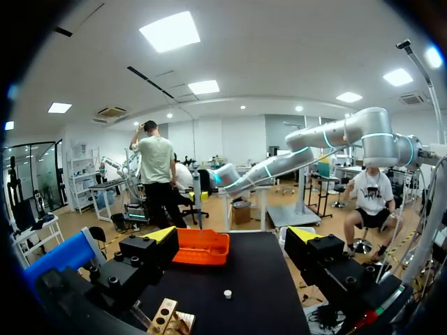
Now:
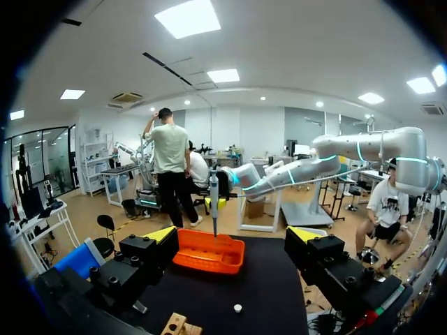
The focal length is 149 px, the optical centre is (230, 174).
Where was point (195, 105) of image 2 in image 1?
[178, 118]
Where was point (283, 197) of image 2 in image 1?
[269, 202]
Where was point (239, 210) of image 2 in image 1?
[226, 217]
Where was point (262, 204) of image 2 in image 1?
[249, 209]
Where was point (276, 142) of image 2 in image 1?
[259, 149]
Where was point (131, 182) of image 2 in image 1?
[118, 198]
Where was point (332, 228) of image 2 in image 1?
[320, 225]
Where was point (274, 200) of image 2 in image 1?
[259, 205]
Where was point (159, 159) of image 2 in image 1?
[146, 170]
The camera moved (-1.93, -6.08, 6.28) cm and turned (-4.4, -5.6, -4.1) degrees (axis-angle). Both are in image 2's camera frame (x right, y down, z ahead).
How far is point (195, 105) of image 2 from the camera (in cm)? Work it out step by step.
In image 1: (178, 118)
Lens distortion: too large to triangulate
Estimated depth ≈ 475.3 cm
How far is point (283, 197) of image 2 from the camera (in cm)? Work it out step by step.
In image 1: (269, 202)
Lens distortion: small
With the camera's turn undone = (269, 202) rotated by (4.4, 5.6, 4.1) degrees = (283, 194)
Disparity in y = 194 − 197 = -3 px, too small to triangulate
Estimated depth ≈ 313.6 cm
